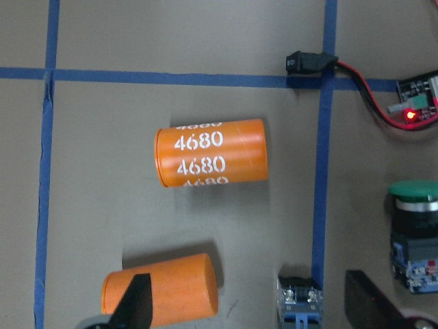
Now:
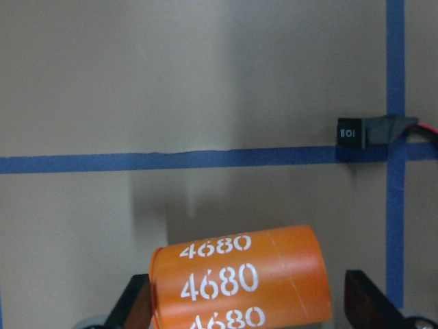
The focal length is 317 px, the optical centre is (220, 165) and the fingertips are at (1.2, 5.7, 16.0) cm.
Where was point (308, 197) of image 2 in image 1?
[266, 110]
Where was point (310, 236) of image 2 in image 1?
[260, 124]
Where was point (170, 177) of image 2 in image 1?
[174, 90]
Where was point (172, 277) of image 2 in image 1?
[169, 142]
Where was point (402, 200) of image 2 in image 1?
[330, 116]
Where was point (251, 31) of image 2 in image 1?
out of view
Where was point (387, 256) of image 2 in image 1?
[316, 155]
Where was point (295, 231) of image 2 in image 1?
[252, 121]
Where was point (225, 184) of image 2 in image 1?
[211, 97]
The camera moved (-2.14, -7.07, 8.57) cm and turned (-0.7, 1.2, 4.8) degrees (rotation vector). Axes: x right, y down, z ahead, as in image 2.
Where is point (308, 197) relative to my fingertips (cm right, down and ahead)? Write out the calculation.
Match in image 1: (266, 110)
Lens distortion: small
Without the rotation = (266, 110) rotated by (0.7, -1.2, -4.8) degrees = (254, 103)
Parallax in y = 103 − 197 = -94 px
Pixels from centre = 103 − 165 = -62 px
Depth = (focal length × move down − pixels from centre × move ahead) ÷ parallax = (317 × (-7.07) − (-62) × 8.57) ÷ (-94) = (-2241.19 − (-531.34)) ÷ (-94) = -1709.85 ÷ (-94) = 18.2 cm
Right of the camera = (x − centre x) × depth ÷ focal length = (308 − 220) × 18.2 ÷ 317 = 5.1 cm
Down from the camera = (y − centre y) × depth ÷ focal length = (197 − 165) × 18.2 ÷ 317 = 1.8 cm
Offset = (right, down, depth) − fingertips = (5.1, 1.8, 18.2) − (1.2, 5.7, 16.0) = (3.9, -3.9, 2.2) cm
Between the fingers? no
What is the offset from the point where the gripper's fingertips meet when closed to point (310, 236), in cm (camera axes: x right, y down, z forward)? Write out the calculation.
Match in image 1: (260, 124)
Lens distortion: small
Without the rotation = (260, 124) rotated by (0.7, -1.2, -4.8) degrees = (250, 117)
Parallax in y = 117 − 236 = -119 px
Pixels from centre = 117 − 165 = -48 px
Depth = (focal length × move down − pixels from centre × move ahead) ÷ parallax = (317 × (-7.07) − (-48) × 8.57) ÷ (-119) = (-2241.19 − (-411.36)) ÷ (-119) = -1829.83 ÷ (-119) = 15.4 cm
Right of the camera = (x − centre x) × depth ÷ focal length = (310 − 220) × 15.4 ÷ 317 = 4.4 cm
Down from the camera = (y − centre y) × depth ÷ focal length = (236 − 165) × 15.4 ÷ 317 = 3.4 cm
Offset = (right, down, depth) − fingertips = (4.4, 3.4, 15.4) − (1.2, 5.7, 16.0) = (3.2, -2.3, -0.6) cm
Between the fingers? no
